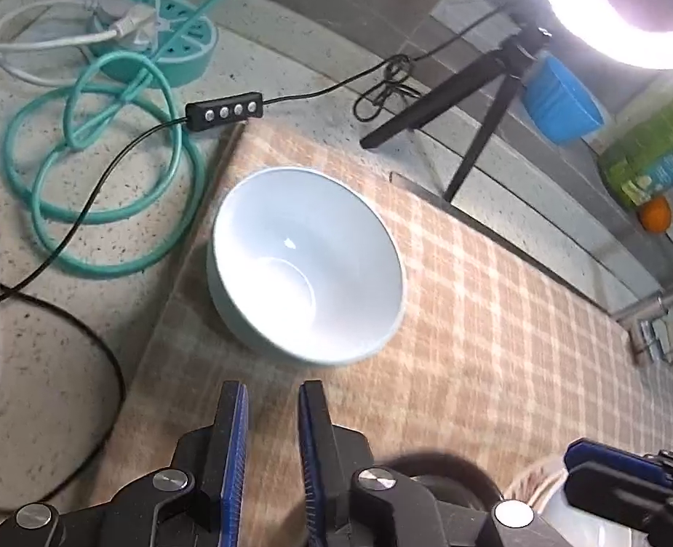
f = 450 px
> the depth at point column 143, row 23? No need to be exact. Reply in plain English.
The depth is 28 centimetres.
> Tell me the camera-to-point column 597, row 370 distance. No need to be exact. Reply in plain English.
It's 45 centimetres away.
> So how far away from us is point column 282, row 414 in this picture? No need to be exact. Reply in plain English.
About 24 centimetres.
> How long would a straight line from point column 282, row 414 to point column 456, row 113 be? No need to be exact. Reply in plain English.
Best guess: 39 centimetres.
